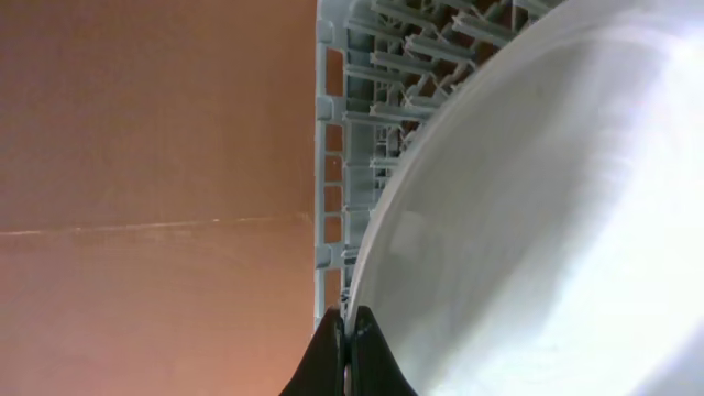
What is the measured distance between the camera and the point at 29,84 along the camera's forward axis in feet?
1.479

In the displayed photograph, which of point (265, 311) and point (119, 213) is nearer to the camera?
point (119, 213)

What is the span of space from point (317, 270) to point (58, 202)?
0.358 metres

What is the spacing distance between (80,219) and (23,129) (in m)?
0.131

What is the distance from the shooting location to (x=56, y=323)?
480 mm

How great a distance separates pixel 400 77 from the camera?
1.478 feet

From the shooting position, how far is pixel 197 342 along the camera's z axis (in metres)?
0.569

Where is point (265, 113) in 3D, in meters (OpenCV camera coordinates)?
(-0.147, -0.144, 0.603)

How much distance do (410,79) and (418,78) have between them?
1.4cm

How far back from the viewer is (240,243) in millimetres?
592

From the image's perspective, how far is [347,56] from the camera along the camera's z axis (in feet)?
1.545

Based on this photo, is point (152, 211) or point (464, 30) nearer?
point (464, 30)

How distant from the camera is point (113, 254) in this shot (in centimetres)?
50.6

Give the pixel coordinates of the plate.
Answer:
[551, 220]

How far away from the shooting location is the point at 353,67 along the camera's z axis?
18.56 inches

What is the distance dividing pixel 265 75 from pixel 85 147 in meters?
0.284

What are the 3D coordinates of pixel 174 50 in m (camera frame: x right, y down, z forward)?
(-0.267, -0.223, 0.530)

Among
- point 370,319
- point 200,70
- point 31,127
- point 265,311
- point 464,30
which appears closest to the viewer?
point 370,319
